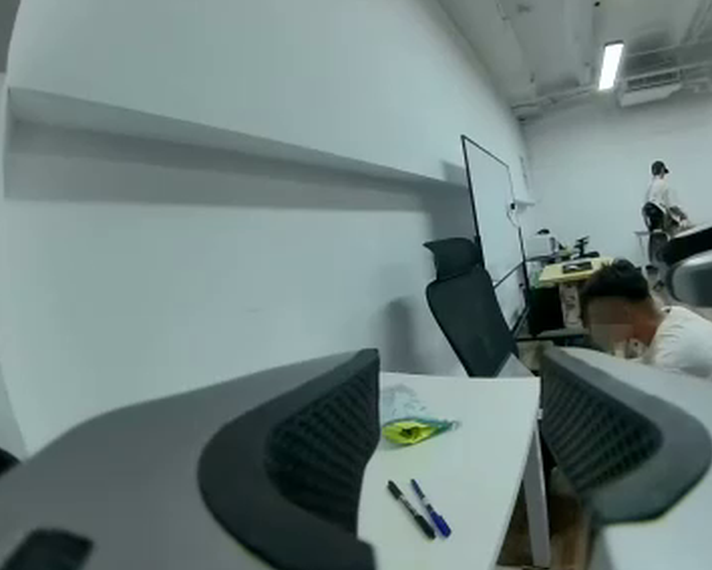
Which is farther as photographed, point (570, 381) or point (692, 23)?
point (692, 23)

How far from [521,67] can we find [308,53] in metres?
3.277

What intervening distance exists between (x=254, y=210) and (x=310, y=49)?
53.2 cm

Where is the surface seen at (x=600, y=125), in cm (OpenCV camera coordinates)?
(370.2, -235.2, 320.9)

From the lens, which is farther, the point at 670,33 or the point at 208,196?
the point at 670,33

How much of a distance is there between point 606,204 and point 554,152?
47.71 inches

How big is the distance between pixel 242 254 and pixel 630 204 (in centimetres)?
494.8

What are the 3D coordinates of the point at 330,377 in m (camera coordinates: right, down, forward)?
(-0.007, 0.025, 0.089)

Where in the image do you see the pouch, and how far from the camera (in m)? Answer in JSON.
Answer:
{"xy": [407, 430], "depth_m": 0.639}

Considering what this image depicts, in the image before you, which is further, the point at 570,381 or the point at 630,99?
the point at 630,99

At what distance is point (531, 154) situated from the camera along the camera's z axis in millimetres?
3965

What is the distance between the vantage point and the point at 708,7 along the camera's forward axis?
83.0cm

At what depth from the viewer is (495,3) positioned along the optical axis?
1.614 m

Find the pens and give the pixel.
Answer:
[429, 522]

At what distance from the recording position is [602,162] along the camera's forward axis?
10.844ft

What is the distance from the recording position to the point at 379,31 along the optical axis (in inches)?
43.03

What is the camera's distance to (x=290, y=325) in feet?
3.227

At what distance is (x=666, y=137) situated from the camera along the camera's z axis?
2575mm

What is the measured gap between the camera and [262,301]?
91.5cm
